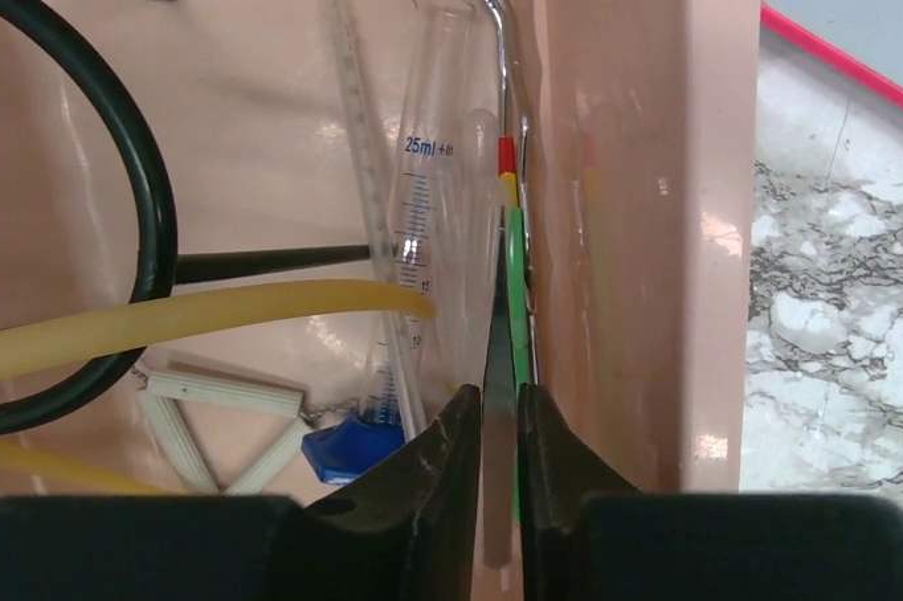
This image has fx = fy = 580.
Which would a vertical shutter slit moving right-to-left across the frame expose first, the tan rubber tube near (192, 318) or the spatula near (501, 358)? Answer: the spatula
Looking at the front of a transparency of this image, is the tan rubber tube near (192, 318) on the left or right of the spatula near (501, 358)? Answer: left
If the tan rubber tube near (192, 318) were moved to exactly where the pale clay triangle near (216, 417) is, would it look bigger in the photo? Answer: no
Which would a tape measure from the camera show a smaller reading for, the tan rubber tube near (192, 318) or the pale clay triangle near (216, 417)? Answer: the tan rubber tube
